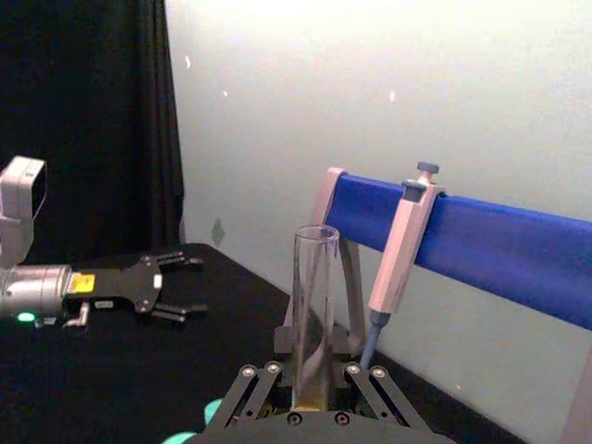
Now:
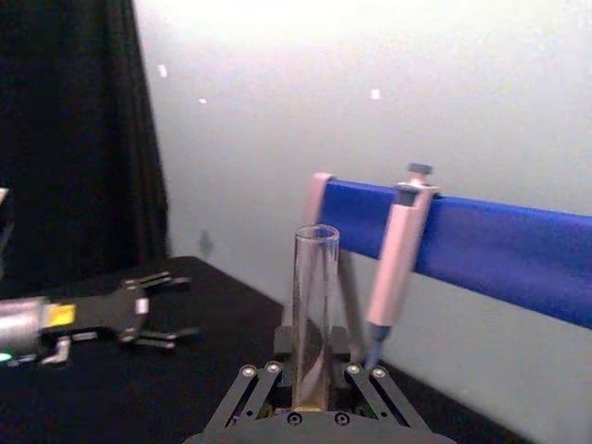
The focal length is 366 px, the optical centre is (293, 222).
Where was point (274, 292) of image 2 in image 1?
[280, 282]
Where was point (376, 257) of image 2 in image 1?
[381, 250]
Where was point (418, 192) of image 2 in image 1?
[424, 189]
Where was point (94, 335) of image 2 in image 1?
[111, 304]
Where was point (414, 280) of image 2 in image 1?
[416, 272]
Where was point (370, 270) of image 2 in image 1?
[374, 260]
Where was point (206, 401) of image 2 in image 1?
[212, 377]
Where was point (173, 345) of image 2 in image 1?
[184, 319]
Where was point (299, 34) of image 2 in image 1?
[321, 34]
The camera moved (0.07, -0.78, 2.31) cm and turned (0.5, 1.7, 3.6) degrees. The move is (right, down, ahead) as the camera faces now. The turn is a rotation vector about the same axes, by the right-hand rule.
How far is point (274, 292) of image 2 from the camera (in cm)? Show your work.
Match in image 1: (280, 282)
Lens distortion: small
Without the rotation = (280, 282) rotated by (-0.5, -1.7, -3.6) degrees = (273, 286)
Parallax in y = 286 - 292 = -6 px, too small to triangulate
Depth ≈ 70.7 cm
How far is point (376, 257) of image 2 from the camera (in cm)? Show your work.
Match in image 1: (381, 250)
Lens distortion: small
Without the rotation = (381, 250) rotated by (-0.5, -1.7, -3.6) degrees = (371, 248)
Parallax in y = 248 - 257 = -9 px, too small to triangulate
Depth ≈ 34.0 cm
